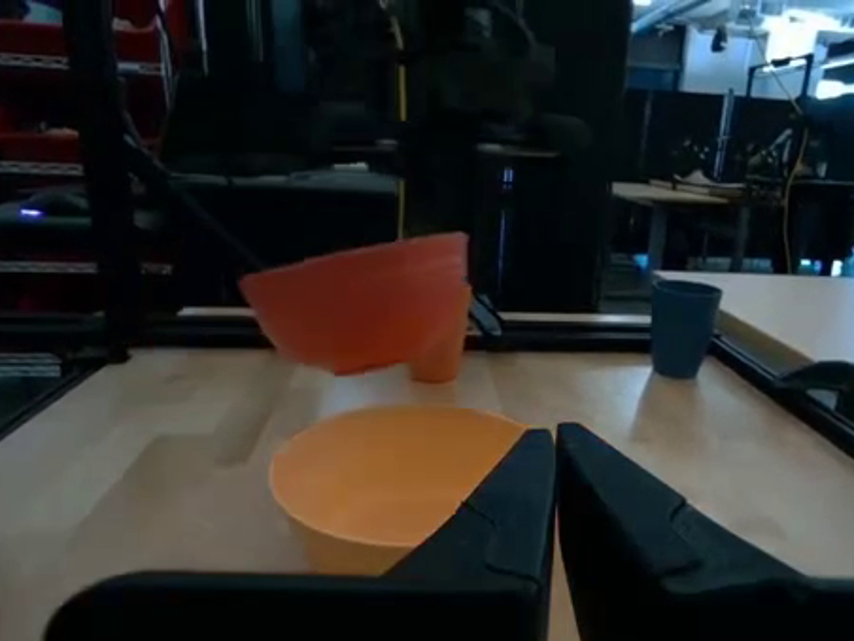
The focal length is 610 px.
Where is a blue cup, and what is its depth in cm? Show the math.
Pixel: (684, 301)
Edges: (652, 329), (713, 329)
Size in pixels = 713 - 652 = 61 px
Real size ~ 6.8 cm
Depth = focal length * real size / size in pixels = 610 * 6.8 / 61 = 68.0 cm
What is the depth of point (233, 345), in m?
0.736
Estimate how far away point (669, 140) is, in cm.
364.5
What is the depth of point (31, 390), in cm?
64.2
